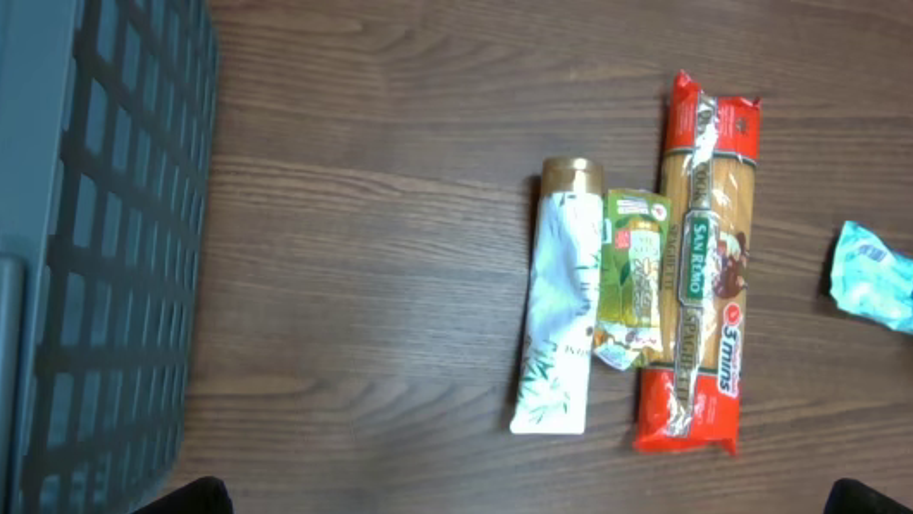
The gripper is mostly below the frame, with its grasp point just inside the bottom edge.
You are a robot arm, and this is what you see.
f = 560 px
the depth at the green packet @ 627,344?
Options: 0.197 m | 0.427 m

0.427 m

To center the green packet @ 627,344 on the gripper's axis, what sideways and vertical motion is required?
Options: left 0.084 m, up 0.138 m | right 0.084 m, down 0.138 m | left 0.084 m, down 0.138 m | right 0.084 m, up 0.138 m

right 0.084 m, down 0.138 m

